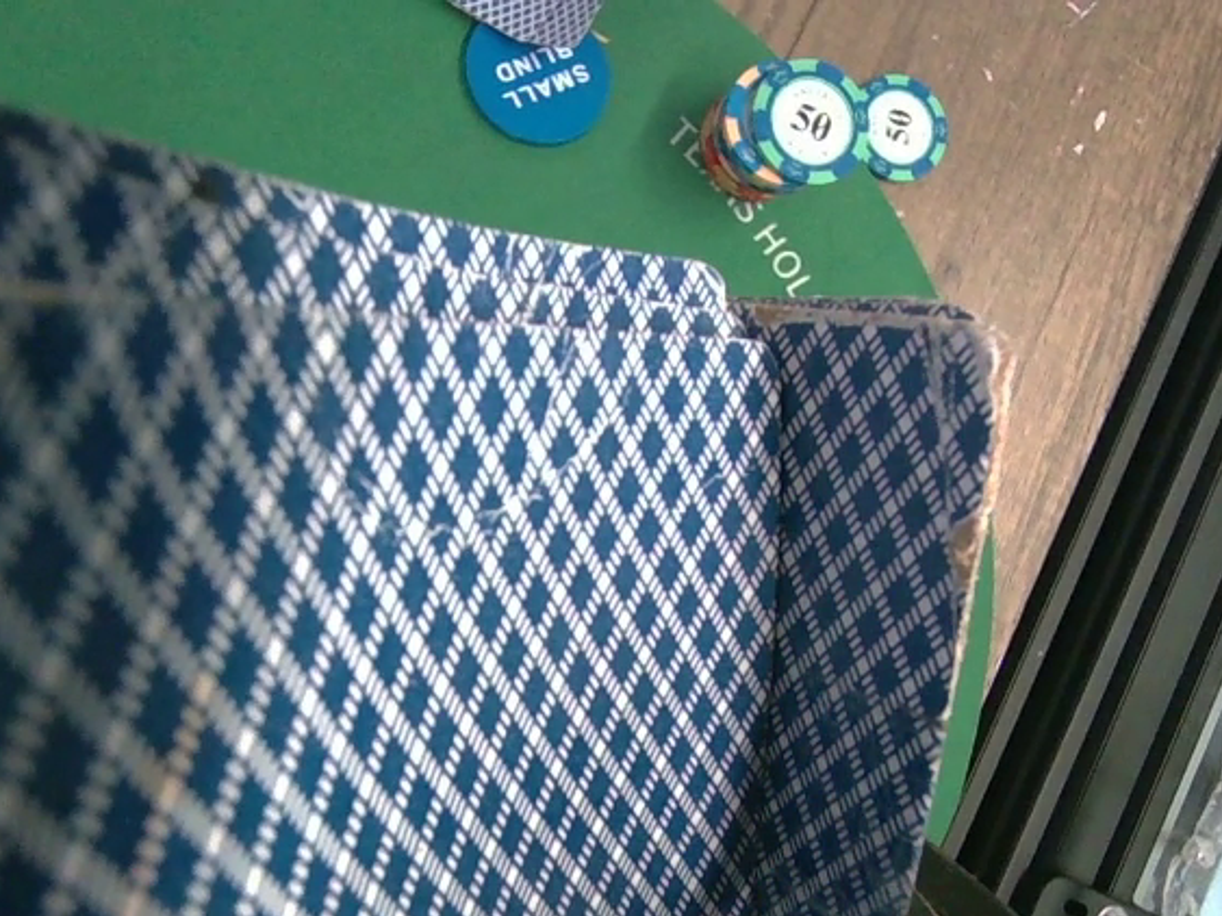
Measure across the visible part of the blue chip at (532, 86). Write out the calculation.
True size ≈ 4.8 cm
Edge pixels: (467, 81), (607, 92)
Size in pixels = √((607 − 467)² + (92 − 81)²) = 140 px
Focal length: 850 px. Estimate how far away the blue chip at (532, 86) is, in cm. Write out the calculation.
Depth = focal length × true size / size in pixels = 850 × 4.8 / 140 = 29.1 cm
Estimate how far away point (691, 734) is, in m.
0.067
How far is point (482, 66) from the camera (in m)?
0.283
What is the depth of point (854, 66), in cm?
31.6
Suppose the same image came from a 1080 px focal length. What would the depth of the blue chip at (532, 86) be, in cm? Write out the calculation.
Depth = focal length × true size / size in pixels = 1080 × 4.8 / 140 = 37.0 cm
